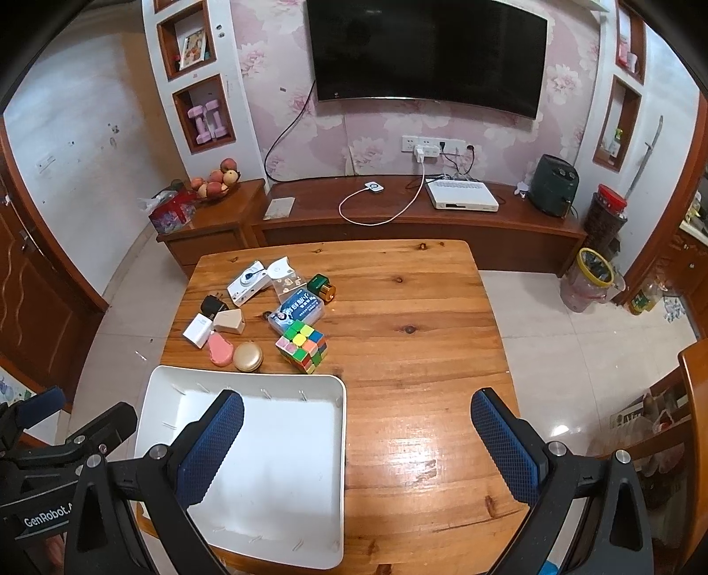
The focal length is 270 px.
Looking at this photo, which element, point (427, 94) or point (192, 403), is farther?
point (427, 94)

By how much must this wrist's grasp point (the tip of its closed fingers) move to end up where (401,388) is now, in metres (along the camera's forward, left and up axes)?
(0.267, -0.063, -0.077)

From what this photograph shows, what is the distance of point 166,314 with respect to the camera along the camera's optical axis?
1333mm

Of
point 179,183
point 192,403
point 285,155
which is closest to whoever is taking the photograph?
point 192,403

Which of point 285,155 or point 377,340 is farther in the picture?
point 285,155

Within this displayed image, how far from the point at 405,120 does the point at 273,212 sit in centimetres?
77.8

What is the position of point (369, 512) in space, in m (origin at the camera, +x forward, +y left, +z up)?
(0.292, -0.014, -0.266)

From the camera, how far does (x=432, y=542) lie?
0.26m

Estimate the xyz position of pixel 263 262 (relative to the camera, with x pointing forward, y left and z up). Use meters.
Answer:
(0.567, 0.206, 0.108)

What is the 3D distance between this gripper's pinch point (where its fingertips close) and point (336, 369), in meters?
0.30

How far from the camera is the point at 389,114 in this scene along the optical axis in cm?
103.7

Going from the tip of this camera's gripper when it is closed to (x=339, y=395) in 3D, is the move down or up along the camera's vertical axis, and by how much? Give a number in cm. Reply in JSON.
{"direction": "down", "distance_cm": 7.5}

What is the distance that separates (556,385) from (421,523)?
1.08 meters

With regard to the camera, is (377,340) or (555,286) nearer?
(377,340)

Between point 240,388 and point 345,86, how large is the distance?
3.985 ft

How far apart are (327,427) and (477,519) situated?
26.0cm

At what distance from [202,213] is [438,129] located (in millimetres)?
1196

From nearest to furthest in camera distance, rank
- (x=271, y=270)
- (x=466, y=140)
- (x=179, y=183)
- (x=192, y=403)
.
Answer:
(x=192, y=403)
(x=271, y=270)
(x=179, y=183)
(x=466, y=140)

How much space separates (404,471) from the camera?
12.75 inches

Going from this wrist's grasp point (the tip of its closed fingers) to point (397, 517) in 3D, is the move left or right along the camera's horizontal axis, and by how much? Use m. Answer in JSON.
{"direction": "right", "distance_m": 0.050}

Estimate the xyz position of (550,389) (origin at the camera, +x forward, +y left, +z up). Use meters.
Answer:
(0.969, -0.859, -0.344)

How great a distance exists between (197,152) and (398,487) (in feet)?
5.10

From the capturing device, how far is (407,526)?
0.909ft

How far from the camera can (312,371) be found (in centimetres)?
41.8

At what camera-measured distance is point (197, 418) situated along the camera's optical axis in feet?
1.22

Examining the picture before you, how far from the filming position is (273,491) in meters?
0.31

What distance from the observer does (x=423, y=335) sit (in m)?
0.45
